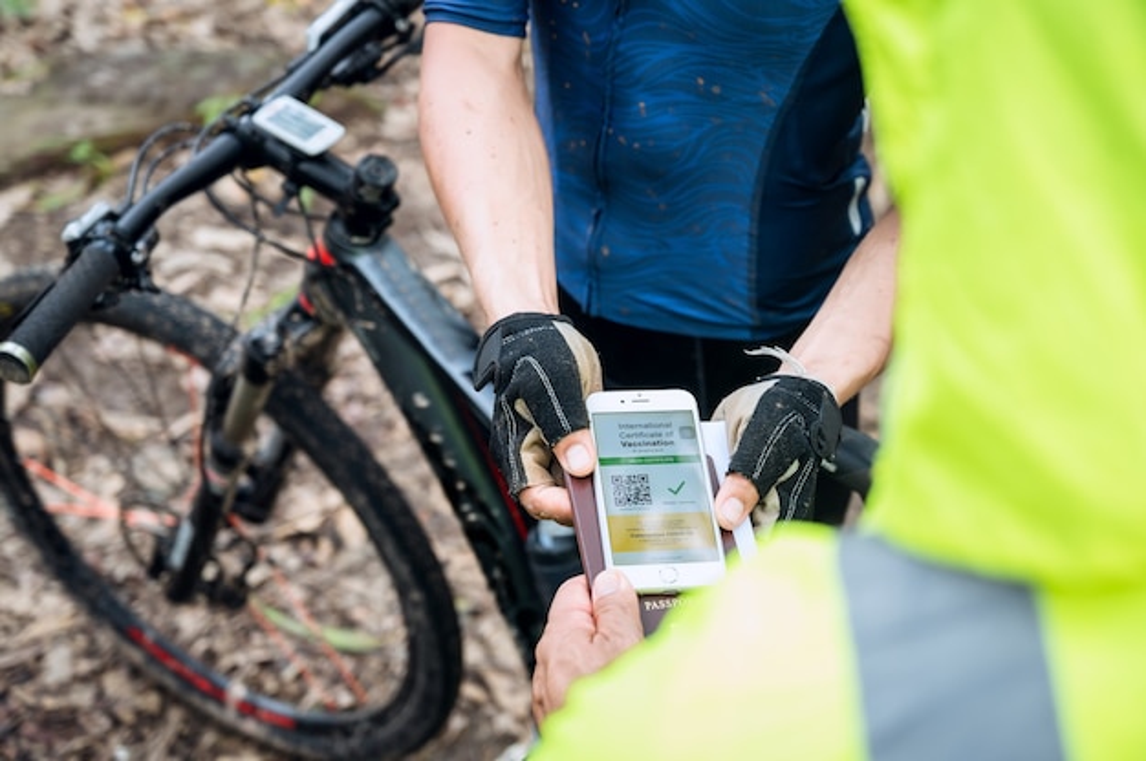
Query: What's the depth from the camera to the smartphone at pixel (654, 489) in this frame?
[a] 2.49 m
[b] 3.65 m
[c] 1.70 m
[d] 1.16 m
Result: [d]
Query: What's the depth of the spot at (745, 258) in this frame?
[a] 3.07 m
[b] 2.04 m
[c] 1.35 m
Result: [c]
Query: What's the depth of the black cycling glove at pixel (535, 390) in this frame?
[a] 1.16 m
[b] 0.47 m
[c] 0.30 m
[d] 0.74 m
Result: [a]
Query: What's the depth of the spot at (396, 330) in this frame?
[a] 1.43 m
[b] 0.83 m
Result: [a]
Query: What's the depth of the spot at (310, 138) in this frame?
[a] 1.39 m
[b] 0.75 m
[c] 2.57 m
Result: [a]
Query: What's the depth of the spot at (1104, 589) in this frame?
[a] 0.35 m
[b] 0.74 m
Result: [b]
